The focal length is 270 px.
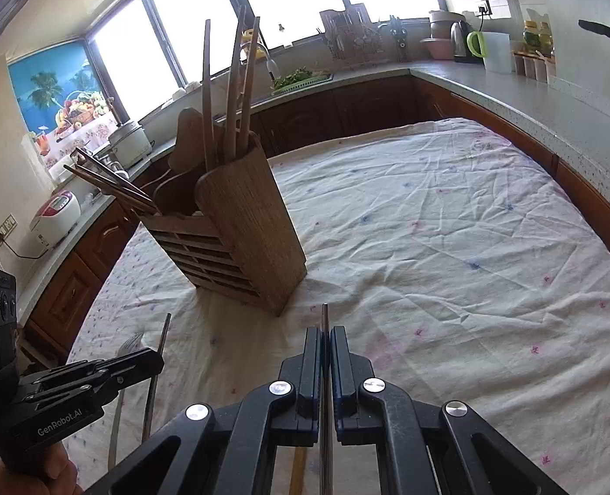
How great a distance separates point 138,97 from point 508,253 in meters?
2.584

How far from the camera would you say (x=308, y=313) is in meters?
0.227

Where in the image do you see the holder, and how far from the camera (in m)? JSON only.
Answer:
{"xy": [238, 245], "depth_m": 0.190}

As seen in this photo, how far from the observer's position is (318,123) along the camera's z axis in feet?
3.765

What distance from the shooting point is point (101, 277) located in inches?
36.97

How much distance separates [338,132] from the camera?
3.835ft

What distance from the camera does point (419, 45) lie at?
109.8cm

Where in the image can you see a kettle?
(461, 38)

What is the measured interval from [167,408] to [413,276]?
10.13 inches

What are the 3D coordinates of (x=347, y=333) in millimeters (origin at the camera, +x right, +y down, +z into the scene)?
(33, 66, 199)

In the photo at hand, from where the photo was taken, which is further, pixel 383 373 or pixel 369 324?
pixel 369 324

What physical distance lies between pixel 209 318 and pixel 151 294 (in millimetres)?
143

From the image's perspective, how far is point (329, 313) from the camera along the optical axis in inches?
8.60

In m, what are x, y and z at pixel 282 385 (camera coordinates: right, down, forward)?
(-0.007, 0.041, 0.073)

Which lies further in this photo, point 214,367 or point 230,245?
point 214,367

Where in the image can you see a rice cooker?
[55, 218]

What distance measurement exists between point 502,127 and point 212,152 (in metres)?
0.507

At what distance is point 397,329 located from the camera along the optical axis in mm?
187

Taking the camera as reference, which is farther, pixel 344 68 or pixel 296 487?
pixel 344 68

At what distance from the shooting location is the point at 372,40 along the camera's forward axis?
3.616 feet
